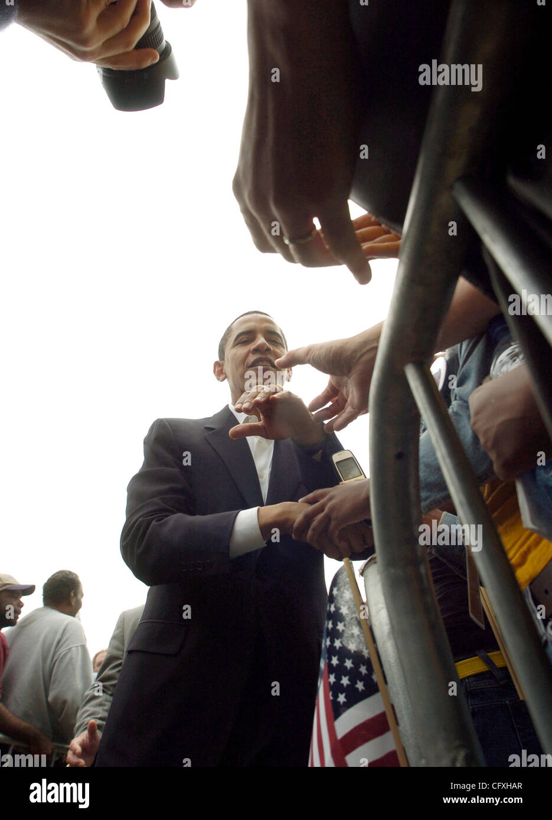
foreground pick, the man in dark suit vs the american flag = american flag
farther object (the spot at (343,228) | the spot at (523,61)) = spot at (343,228)
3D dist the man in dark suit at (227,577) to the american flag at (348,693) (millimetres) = 514
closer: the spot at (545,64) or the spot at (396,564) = spot at (545,64)
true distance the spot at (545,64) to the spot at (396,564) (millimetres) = 445
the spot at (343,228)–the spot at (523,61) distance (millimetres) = 232
